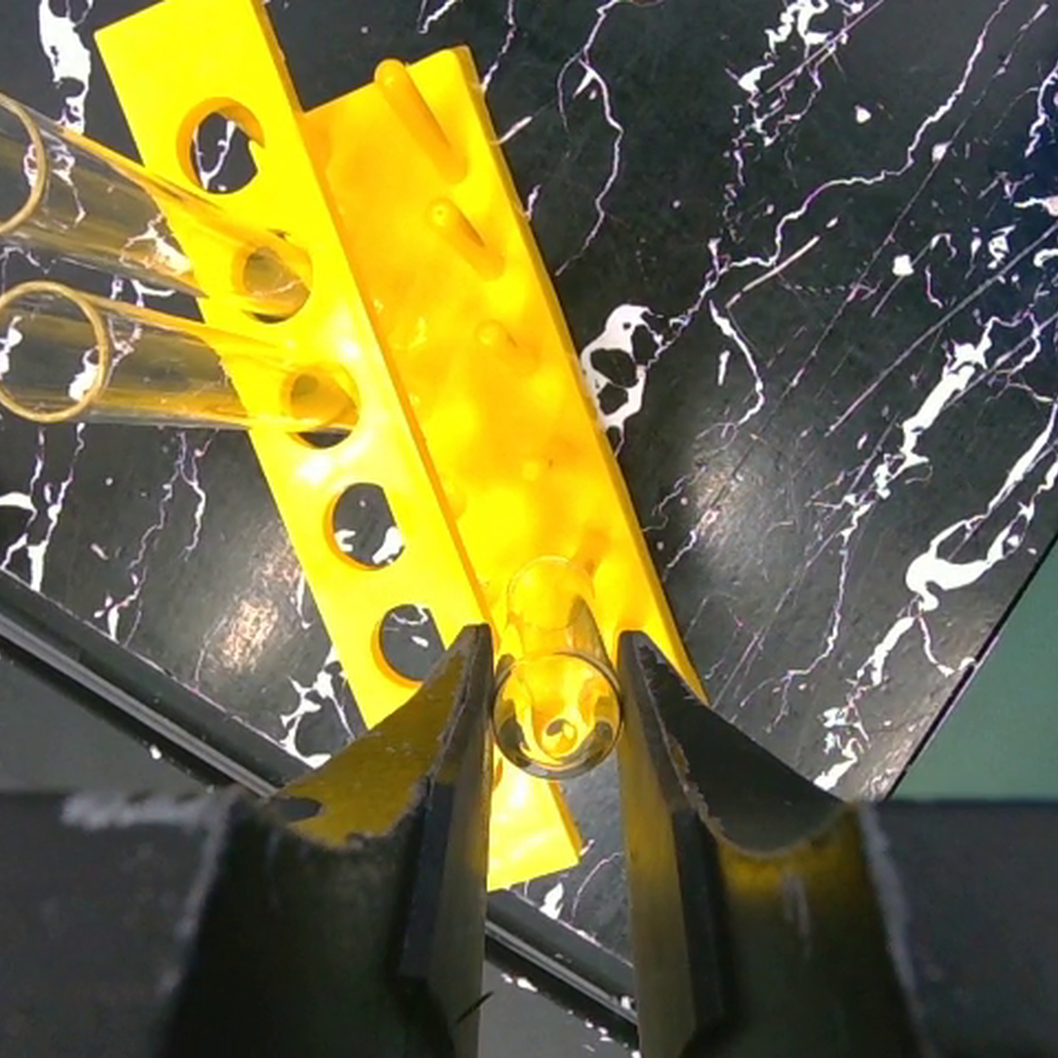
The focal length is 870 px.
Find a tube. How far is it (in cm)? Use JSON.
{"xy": [9, 177], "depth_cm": 11.6}
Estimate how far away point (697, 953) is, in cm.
6.4
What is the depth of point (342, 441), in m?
0.21
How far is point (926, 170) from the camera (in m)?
0.27
